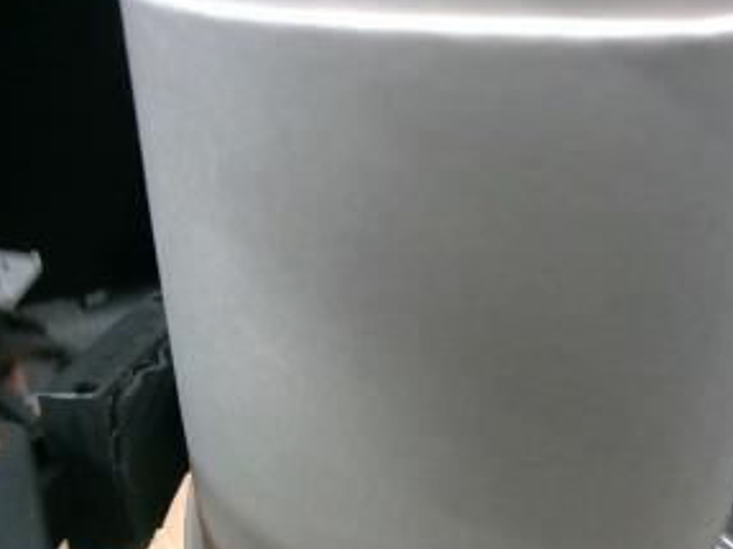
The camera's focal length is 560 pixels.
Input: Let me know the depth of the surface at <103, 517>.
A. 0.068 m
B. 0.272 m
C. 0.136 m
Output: A.
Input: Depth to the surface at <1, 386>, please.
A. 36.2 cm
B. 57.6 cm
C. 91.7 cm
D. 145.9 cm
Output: A.
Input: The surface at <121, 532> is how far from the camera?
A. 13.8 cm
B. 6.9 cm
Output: B.
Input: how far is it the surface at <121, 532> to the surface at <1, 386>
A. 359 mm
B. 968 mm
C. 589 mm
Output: A.
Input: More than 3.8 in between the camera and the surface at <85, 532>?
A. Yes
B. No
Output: B.
